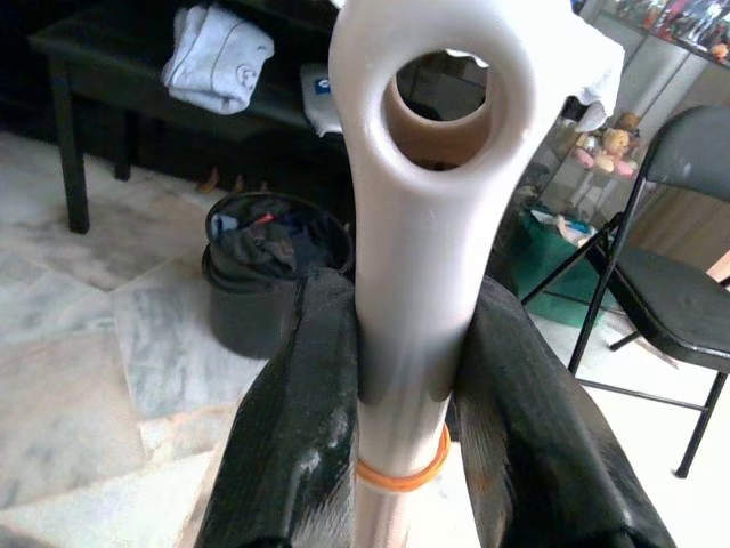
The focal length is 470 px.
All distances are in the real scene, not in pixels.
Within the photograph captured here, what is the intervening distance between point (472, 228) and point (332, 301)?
0.107 feet

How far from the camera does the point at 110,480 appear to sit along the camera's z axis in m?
0.768

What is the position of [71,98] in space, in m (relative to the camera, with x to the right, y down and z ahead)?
(-0.596, -0.343, 0.895)

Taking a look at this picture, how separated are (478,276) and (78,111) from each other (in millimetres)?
1108

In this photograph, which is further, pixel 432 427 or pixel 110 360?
pixel 110 360

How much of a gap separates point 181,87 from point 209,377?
1.872 feet

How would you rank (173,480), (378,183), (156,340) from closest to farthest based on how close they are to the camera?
1. (378,183)
2. (173,480)
3. (156,340)

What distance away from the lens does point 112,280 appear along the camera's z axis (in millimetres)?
1035

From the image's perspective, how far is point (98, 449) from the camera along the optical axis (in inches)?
31.26

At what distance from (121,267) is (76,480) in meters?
0.486

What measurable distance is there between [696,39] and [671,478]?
1220 mm

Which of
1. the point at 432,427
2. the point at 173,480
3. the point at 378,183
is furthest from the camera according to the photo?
the point at 173,480

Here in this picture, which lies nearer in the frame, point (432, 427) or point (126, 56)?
point (432, 427)

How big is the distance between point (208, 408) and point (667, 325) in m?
0.939

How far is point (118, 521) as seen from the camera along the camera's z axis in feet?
2.406

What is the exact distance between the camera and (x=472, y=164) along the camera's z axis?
6.0 centimetres

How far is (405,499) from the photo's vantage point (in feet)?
0.373

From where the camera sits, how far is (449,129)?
0.208 ft

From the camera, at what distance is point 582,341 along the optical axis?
3.485 ft

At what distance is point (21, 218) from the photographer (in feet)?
3.498

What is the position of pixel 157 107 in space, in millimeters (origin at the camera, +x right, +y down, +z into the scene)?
(-418, -320, 885)

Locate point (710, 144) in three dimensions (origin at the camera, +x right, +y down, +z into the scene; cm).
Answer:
(76.1, -28.7, 102.4)
